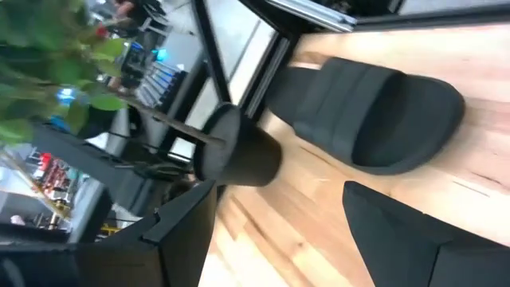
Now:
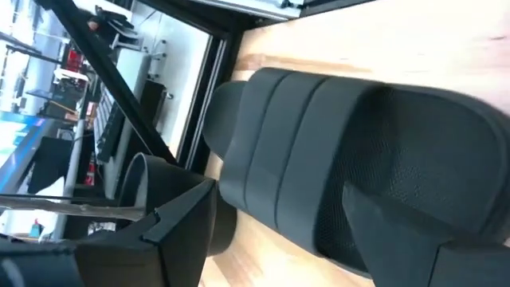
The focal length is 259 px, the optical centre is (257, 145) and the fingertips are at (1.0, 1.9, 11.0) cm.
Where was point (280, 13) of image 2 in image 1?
[338, 27]
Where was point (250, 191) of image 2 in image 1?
[315, 128]
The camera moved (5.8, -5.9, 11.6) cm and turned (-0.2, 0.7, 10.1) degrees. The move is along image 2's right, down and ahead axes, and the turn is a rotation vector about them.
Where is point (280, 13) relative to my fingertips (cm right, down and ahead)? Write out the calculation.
Match in image 1: (338, 27)
Lens distortion: small
Without the rotation = (338, 27) rotated by (0.2, -0.7, -10.1) degrees = (313, 14)
Shift in x = 313 - 280 = 33 px
Pixels from centre = 313 - 257 = 56 px
Depth = (focal length · move right - pixels from centre · move ahead) / shift = (259 · 5.8 - 56 · 11.6) / 33 = (1502.2 - 649.6) / 33 = 852.6 / 33 = 25.8 cm
Right of the camera ≈ 2.4 cm
Down from the camera ≈ -13.3 cm
From the fingertips = (right, down, depth) - fingertips = (2.4, -13.3, 25.8) - (1.0, 1.9, 11.0) = (1.4, -15.2, 14.8) cm
Between the fingers? no
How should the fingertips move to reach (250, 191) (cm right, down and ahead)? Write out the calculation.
Match in image 1: (315, 128)
Lens distortion: small
Without the rotation = (315, 128) rotated by (0.2, -0.7, -10.1) degrees = (308, 118)
Shift in y = 118 - 191 = -73 px
Pixels from centre = 118 - 145 = -27 px
Depth = (focal length · move down - pixels from centre · move ahead) / shift = (259 · (-5.9) - (-27) · 11.6) / (-73) = (-1528.1 - (-313.2)) / (-73) = -1214.9 / (-73) = 16.6 cm
Right of the camera = (x - centre x) · depth / focal length = (250 - 257) · 16.6 / 259 = -0.4 cm
Down from the camera = (y - centre y) · depth / focal length = (191 - 145) · 16.6 / 259 = 2.9 cm
From the fingertips = (right, down, depth) - fingertips = (-0.4, 2.9, 16.6) - (1.0, 1.9, 11.0) = (-1.4, 1.0, 5.6) cm
Between the fingers? no
